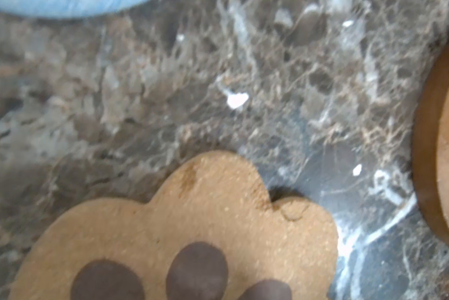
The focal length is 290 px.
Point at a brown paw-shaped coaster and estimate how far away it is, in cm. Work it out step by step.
Position in the image: (124, 268)
Edges: (12, 287), (328, 287)
Span in the image = 328 - 12 = 316 px
Real span ≈ 10.1 cm
Depth = focal length × real span / span in the image = 290 × 10.1 / 316 = 9.3 cm
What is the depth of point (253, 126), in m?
0.100
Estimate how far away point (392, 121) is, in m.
0.120
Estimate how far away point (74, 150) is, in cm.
8.4
